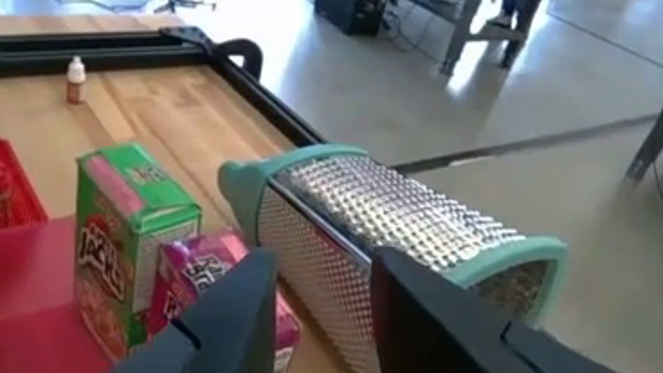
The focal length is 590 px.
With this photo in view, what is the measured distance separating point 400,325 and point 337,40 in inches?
137.13

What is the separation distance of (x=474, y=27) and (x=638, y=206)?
4.638 ft

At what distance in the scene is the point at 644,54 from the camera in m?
4.476

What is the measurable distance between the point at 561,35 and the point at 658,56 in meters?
0.684

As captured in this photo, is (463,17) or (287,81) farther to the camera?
(463,17)

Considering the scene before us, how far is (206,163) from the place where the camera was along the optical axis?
1.868 ft

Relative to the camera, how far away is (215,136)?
61.7 cm

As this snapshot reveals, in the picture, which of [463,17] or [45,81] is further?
[463,17]

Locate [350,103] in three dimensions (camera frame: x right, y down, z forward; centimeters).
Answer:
(8.2, -39.3, 278.7)

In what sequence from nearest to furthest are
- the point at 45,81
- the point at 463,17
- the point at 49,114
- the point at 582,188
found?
the point at 49,114 < the point at 45,81 < the point at 582,188 < the point at 463,17

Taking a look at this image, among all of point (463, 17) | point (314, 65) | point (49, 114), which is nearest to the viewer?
point (49, 114)

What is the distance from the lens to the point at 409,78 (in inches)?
127.33

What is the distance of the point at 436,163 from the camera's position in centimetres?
250.8

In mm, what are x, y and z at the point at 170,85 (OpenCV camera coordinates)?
(-194, -121, 686)

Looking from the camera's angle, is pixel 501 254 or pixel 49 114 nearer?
pixel 501 254

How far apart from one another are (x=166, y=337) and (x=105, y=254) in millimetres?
277

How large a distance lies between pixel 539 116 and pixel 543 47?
1.311m

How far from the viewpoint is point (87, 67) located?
0.659 metres

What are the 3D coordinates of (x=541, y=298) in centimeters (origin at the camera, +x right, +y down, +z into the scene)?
(14.0, 7.5, 40.9)

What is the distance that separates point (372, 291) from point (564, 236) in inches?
92.97

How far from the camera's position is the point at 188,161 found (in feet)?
1.853

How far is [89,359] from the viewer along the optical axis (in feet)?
1.167

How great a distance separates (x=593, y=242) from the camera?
91.16 inches
